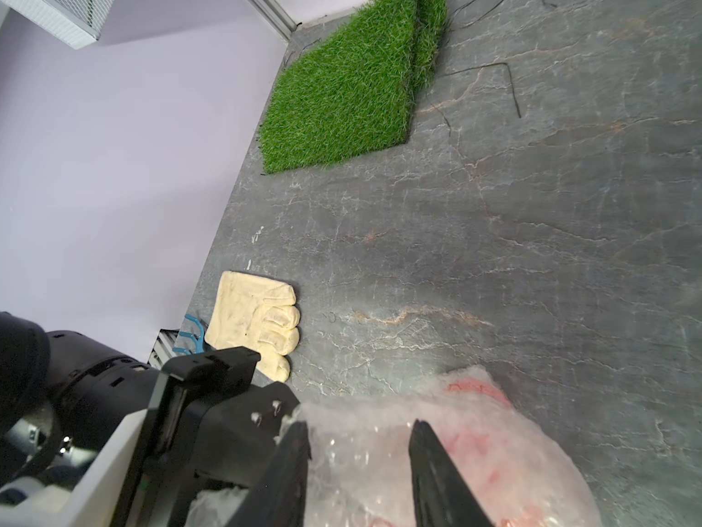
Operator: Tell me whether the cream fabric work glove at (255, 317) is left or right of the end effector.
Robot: left
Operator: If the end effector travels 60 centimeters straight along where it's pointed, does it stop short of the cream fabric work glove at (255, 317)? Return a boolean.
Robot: false
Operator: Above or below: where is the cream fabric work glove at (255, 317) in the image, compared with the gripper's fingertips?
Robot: above
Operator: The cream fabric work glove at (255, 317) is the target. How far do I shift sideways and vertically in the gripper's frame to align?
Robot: left by 16.6 centimeters and down by 20.2 centimeters
